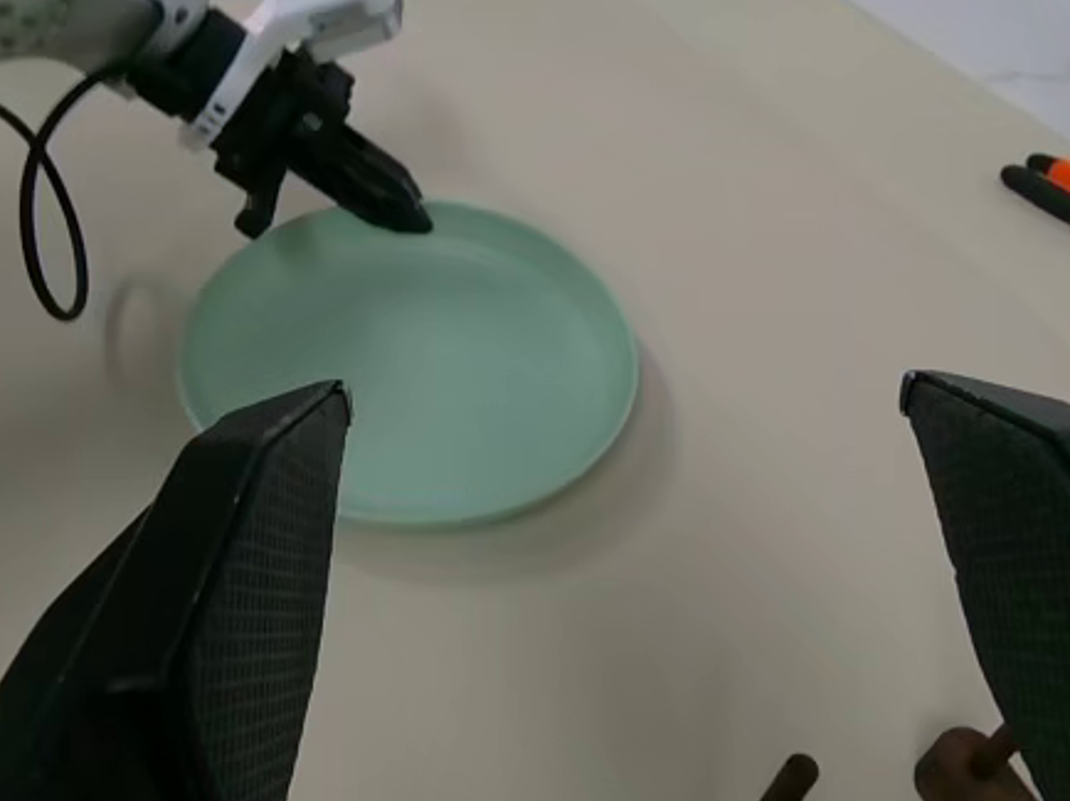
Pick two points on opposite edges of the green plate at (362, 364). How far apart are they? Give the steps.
True span: about 18.9 cm
Edges: (181, 364), (637, 364)
Span in the image = 637 - 181 = 456 px
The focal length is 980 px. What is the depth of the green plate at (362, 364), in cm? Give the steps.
Depth = focal length * true span / span in the image = 980 * 18.9 / 456 = 40.6 cm
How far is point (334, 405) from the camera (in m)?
0.099
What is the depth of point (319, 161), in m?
0.428
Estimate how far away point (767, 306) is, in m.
0.484
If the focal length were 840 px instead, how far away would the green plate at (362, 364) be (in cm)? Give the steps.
Depth = focal length * true span / span in the image = 840 * 18.9 / 456 = 34.8 cm
